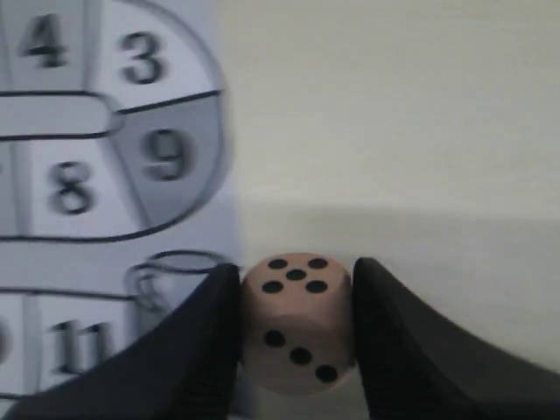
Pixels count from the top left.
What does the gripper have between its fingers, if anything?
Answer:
It is holding a pinkish die with dark spots.
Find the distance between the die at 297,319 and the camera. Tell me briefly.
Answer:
Around 10.6 centimeters.
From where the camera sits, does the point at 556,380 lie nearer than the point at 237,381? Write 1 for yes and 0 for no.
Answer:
1
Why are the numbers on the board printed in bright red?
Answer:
They aren't red; they're dark.
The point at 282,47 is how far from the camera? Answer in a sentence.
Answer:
It's 17.8 centimeters away.
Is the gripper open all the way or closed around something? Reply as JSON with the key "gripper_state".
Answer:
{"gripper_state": "closed around something"}
